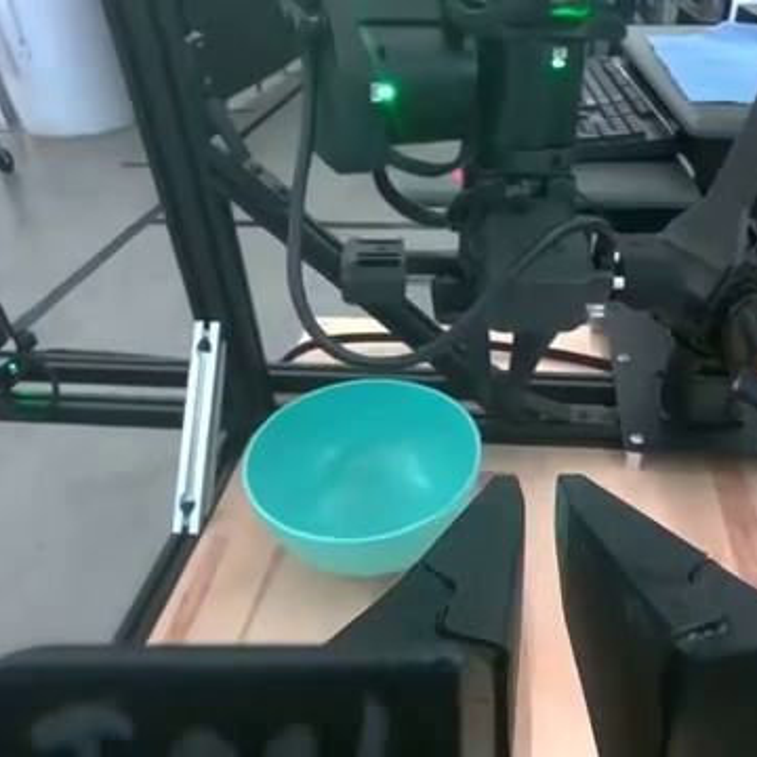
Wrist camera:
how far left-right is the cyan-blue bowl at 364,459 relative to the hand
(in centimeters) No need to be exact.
9cm to the left
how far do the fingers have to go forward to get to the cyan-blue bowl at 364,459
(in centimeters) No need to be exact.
35cm
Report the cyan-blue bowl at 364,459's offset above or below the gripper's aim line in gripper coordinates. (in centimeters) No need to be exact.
17cm down
